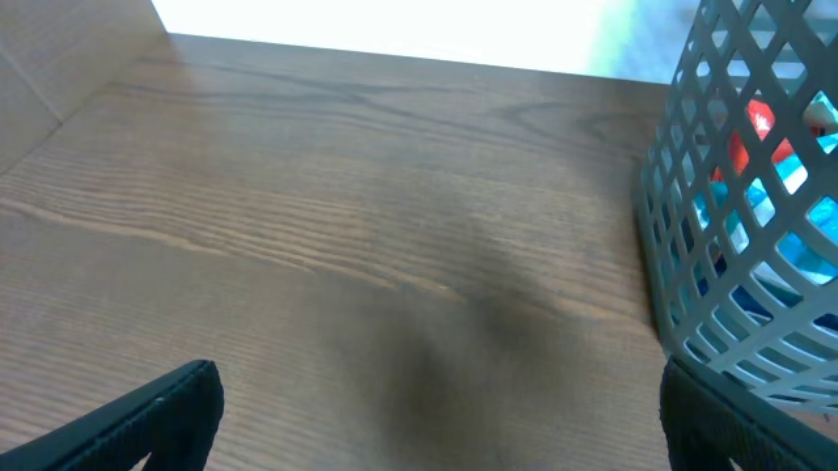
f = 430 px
Prompt: how much left or right till im lined up with the basket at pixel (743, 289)
Response: right 17.2 centimetres

